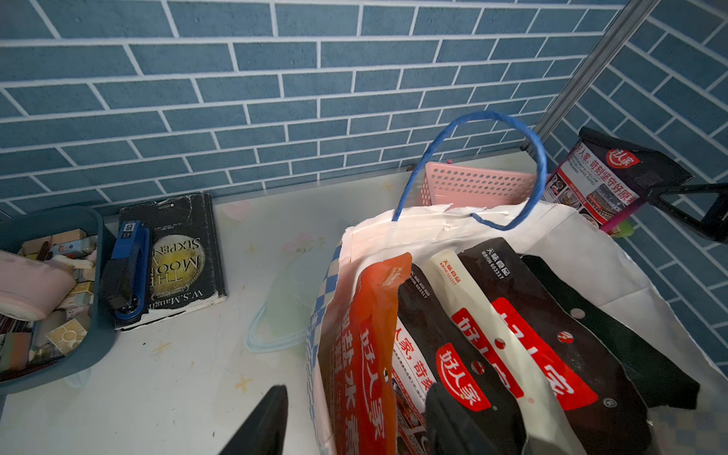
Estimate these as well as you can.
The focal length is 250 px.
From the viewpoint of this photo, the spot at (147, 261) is 0.416 meters away.
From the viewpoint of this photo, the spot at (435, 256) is 0.250 meters away.
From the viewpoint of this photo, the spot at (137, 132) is 0.402 meters away.
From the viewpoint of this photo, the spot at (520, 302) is 0.206 meters away.
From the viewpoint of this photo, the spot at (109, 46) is 0.313 meters away.
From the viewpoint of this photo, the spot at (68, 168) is 0.409 meters away.
